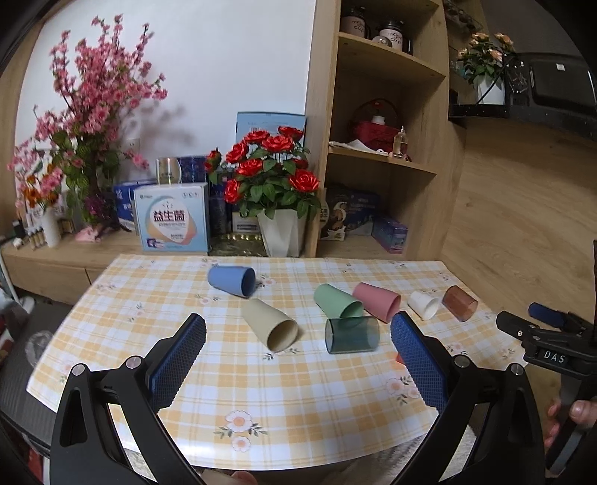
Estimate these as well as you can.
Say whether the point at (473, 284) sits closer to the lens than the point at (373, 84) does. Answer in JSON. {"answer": true}
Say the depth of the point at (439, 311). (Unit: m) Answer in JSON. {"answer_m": 0.525}
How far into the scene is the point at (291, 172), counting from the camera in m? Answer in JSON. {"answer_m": 0.553}
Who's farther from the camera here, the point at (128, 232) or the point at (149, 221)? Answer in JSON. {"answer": "point at (128, 232)"}
